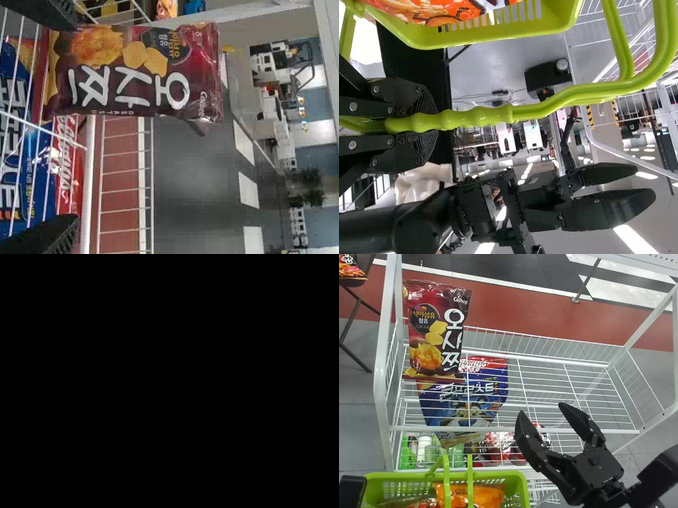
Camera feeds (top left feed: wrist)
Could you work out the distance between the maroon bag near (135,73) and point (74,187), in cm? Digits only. 18
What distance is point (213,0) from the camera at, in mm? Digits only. 2239
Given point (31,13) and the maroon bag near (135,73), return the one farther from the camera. maroon bag near (135,73)
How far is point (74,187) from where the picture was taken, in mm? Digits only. 533
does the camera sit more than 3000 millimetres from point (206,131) no
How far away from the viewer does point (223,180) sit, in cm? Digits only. 524
